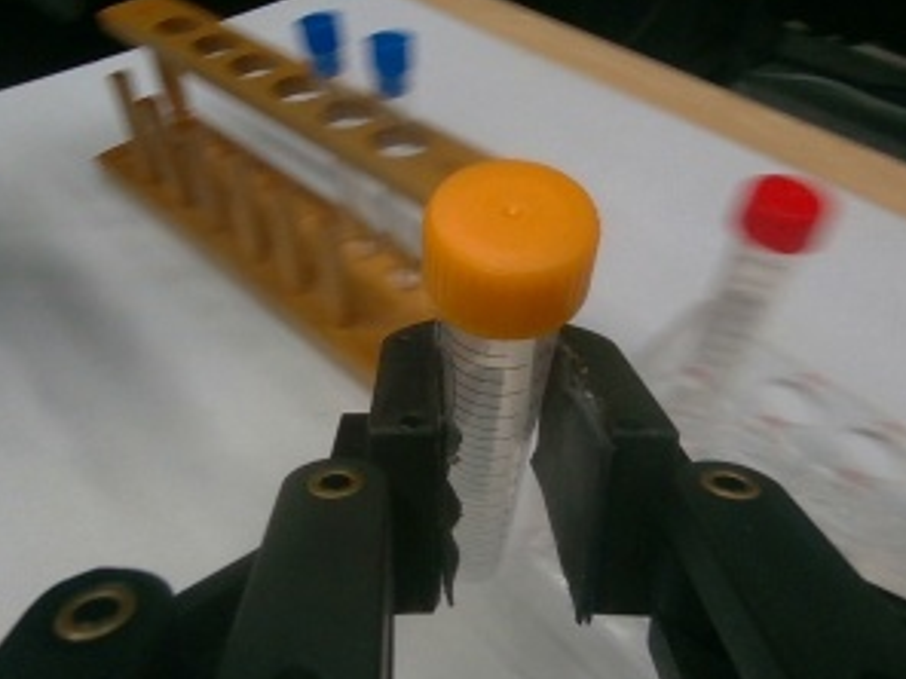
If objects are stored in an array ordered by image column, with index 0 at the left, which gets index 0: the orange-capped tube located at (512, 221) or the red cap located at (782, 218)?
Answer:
the orange-capped tube
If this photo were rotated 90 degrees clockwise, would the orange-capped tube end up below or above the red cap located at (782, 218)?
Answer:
above
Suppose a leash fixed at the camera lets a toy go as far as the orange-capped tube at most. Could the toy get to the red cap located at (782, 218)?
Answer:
no
